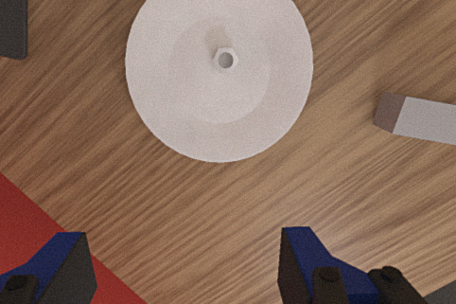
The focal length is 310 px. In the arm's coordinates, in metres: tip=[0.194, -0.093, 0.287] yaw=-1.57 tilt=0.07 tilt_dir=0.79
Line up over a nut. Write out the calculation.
Nut: pixel (232, 66)
Going straight down, the gripper lands at: (216, 110)
Offset right in the picture: about 0.018 m
Offset up in the picture: about 0.051 m
Picture right, in the arm's axes = (cos(yaw), sin(yaw)) = (cos(-1.57), sin(-1.57)) = (0.001, -1.000)
Picture up, in the arm's axes = (-sin(yaw), cos(yaw)) = (1.000, 0.001)
Move = offset right * picture right + offset up * picture up = 0.018 * (0.001, -1.000) + 0.051 * (1.000, 0.001) = (0.051, -0.018) m
New position = tip + move = (0.194, -0.093) + (0.051, -0.018) = (0.245, -0.111) m
Length of the move = sqrt(0.051^2 + (-0.018)^2) = 0.054 m
Lined up before moving (within 0.02 m)? 0.054 >= 0.02, so no
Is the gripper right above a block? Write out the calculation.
Block: pixel (420, 118)
Going straight down, the gripper lands at: (216, 110)
Offset right in the picture: about 0.218 m
Offset up in the picture: about -0.003 m
Picture right, in the arm's axes = (cos(yaw), sin(yaw)) = (cos(-1.57), sin(-1.57)) = (0.001, -1.000)
Picture up, in the arm's axes = (-sin(yaw), cos(yaw)) = (1.000, 0.001)
Move = offset right * picture right + offset up * picture up = 0.218 * (0.001, -1.000) + (-0.003) * (1.000, 0.001) = (-0.003, -0.218) m
New position = tip + move = (0.194, -0.093) + (-0.003, -0.218) = (0.191, -0.311) m
Length of the move = sqrt((-0.003)^2 + (-0.218)^2) = 0.218 m
Lined up (within 0.02 m)? 0.218 >= 0.02, so no
